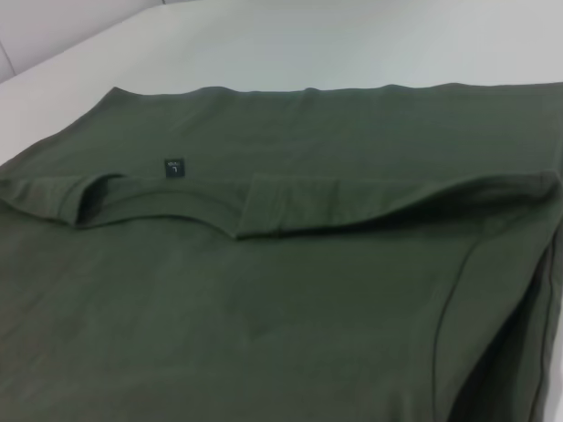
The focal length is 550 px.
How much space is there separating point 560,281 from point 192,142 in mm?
356

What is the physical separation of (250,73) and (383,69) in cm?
17.1

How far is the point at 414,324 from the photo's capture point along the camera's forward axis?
27.3cm

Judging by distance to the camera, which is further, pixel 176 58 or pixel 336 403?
pixel 176 58

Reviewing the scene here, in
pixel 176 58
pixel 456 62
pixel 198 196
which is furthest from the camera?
pixel 176 58

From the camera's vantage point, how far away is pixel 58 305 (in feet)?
1.16

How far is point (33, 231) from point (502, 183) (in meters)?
0.35

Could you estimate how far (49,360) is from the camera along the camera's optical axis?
12.25 inches

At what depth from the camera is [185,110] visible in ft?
2.01

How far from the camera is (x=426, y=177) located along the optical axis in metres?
0.39

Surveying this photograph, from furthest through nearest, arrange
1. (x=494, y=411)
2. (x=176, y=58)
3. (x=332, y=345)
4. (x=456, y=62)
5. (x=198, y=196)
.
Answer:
(x=176, y=58)
(x=456, y=62)
(x=198, y=196)
(x=332, y=345)
(x=494, y=411)

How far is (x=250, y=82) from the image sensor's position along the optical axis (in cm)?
64.4

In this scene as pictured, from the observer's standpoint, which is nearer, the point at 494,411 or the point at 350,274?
the point at 494,411

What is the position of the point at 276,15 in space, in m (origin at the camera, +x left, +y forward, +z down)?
(0.009, 0.881, -0.310)

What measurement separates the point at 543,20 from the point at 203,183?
42.3 cm

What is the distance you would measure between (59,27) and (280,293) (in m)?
0.84

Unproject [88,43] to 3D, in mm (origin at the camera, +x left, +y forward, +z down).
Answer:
(345, 1001, -299)

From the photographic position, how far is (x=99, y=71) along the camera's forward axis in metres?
0.82

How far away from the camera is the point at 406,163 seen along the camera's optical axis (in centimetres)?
40.8

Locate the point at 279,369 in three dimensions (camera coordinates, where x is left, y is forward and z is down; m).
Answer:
(0.001, 0.267, 0.077)

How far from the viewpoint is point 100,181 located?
1.484 ft

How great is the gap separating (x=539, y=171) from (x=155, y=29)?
2.611 feet
